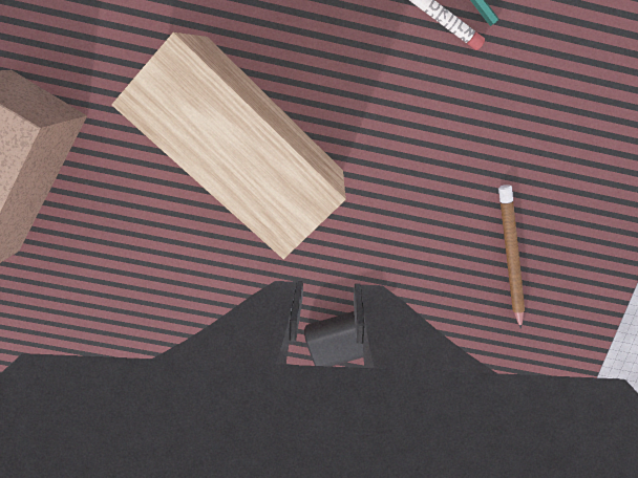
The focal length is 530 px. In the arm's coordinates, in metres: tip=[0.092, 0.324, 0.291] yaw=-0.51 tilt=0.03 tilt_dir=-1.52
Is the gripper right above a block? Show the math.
Block: pixel (233, 140)
Going straight down, the gripper lands at: (330, 150)
Error right in the picture ≈ -0.057 m
Error up in the picture ≈ 0.018 m
Picture right, in the arm's axes = (cos(yaw), sin(yaw)) = (cos(-0.51), sin(-0.51)) = (0.873, -0.488)
Picture up, in the arm's axes = (-sin(yaw), cos(yaw)) = (0.488, 0.873)
Move = error right × picture right + error up × picture up = -0.057 × (0.873, -0.488) + 0.018 × (0.488, 0.873) = (-0.041, 0.044) m
New position = tip + move = (0.092, 0.324) + (-0.041, 0.044) = (0.051, 0.368) m
Distance to move = √((-0.041)² + 0.044²) = 0.060 m
Lined up (within 0.02 m)? 0.060 ≥ 0.02, so no
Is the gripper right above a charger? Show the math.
Charger: pixel (333, 341)
Going straight down, the gripper lands at: (330, 150)
Error right in the picture ≈ 0.008 m
Error up in the picture ≈ -0.146 m
Picture right, in the arm's axes = (cos(yaw), sin(yaw)) = (cos(-0.51), sin(-0.51)) = (0.873, -0.488)
Picture up, in the arm's axes = (-sin(yaw), cos(yaw)) = (0.488, 0.873)
Move = error right × picture right + error up × picture up = 0.008 × (0.873, -0.488) + (-0.146) × (0.488, 0.873) = (-0.064, -0.131) m
New position = tip + move = (0.092, 0.324) + (-0.064, -0.131) = (0.028, 0.193) m
Distance to move = √((-0.064)² + (-0.131)²) = 0.146 m
Lined up (within 0.02 m)? 0.146 ≥ 0.02, so no
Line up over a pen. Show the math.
Pen: pixel (436, 11)
Going straight down, the gripper lands at: (330, 150)
Error right in the picture ≈ 0.068 m
Error up in the picture ≈ 0.098 m
Picture right, in the arm's axes = (cos(yaw), sin(yaw)) = (cos(-0.51), sin(-0.51)) = (0.873, -0.488)
Picture up, in the arm's axes = (-sin(yaw), cos(yaw)) = (0.488, 0.873)
Move = error right × picture right + error up × picture up = 0.068 × (0.873, -0.488) + 0.098 × (0.488, 0.873) = (0.107, 0.052) m
New position = tip + move = (0.092, 0.324) + (0.107, 0.052) = (0.199, 0.376) m
Distance to move = √(0.107² + 0.052²) = 0.119 m
Already lined up (within 0.02 m)? 0.119 ≥ 0.02, so no
